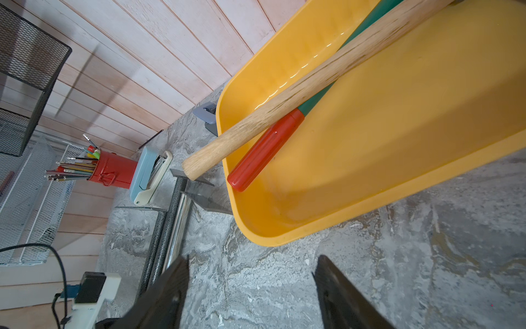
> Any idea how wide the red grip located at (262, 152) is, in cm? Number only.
2.5
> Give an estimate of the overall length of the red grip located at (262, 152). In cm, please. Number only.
11.1
